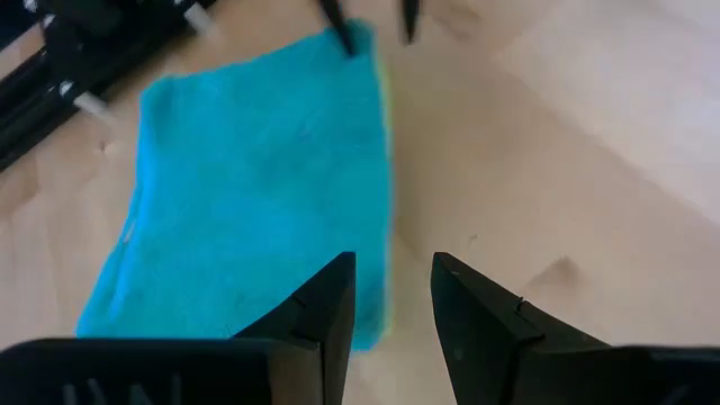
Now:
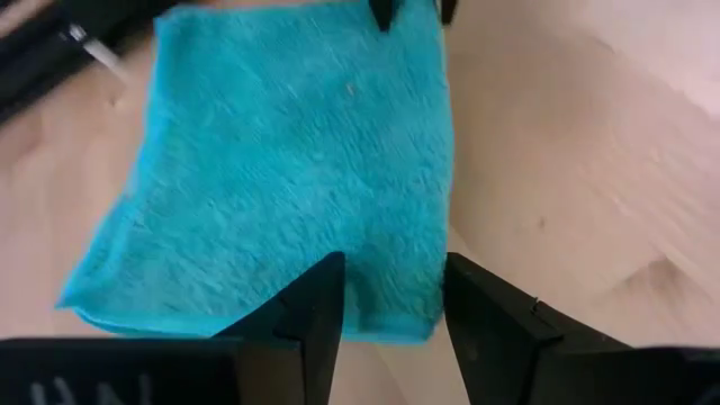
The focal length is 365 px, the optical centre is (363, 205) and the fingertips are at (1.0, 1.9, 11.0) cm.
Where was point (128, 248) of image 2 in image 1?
[130, 287]
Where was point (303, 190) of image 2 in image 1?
[274, 228]
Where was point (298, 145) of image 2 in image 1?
[269, 189]
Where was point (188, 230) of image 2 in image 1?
[180, 268]
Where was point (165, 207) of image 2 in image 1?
[160, 249]
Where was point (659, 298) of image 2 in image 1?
[560, 291]
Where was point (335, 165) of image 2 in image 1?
[302, 205]
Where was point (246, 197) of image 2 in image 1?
[228, 236]
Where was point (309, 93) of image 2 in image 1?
[275, 139]
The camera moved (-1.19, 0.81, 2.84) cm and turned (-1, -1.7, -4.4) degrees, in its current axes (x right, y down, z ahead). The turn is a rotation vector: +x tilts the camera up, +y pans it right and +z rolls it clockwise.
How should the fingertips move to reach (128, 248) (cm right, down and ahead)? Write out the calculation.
Match in image 1: (130, 287)
Lens distortion: small, but there's too little parallax to triangulate reliably
Estimated depth: about 14.0 cm
Right of the camera = (x - centre x) * depth / focal length = (128 - 363) * 14.0 / 365 = -9.0 cm
Down from the camera = (y - centre y) * depth / focal length = (248 - 205) * 14.0 / 365 = 1.6 cm
Offset = (right, down, depth) - fingertips = (-9.0, 1.6, 14.0) - (1.0, 1.9, 11.0) = (-10.0, -0.3, 3.0) cm
Is that point where the fingertips would close? no
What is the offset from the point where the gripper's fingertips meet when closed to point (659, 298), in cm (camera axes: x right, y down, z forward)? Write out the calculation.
Match in image 1: (560, 291)
Lens distortion: small
Corrected for the turn = (560, 291) rotated by (1, 1.7, 4.4) degrees = (566, 301)
Parallax in x = 566 - 659 = -93 px
Pixels from centre = 566 - 363 = 203 px
Depth = (focal length * move right - pixels from centre * move ahead) / parallax = (365 * (-1.19) - 203 * 2.84) / (-93) = (-434.35 - 576.52) / (-93) = -1010.87 / (-93) = 10.9 cm
Right of the camera: about 9.0 cm
Down from the camera: about 2.8 cm
Offset = (right, down, depth) - fingertips = (9.0, 2.8, 10.9) - (1.0, 1.9, 11.0) = (8.0, 0.9, -0.1) cm
Is that point where the fingertips would close? no
